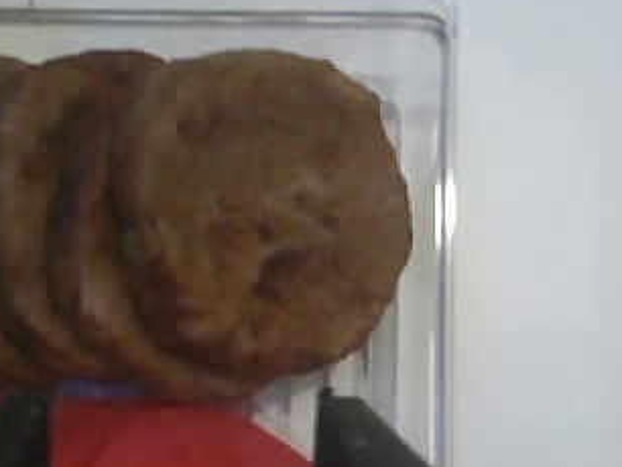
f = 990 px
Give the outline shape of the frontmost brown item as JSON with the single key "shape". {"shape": "round"}
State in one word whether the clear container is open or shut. Open
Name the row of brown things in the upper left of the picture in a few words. Overlapping cooked patties
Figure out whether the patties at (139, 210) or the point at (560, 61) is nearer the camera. patties at (139, 210)
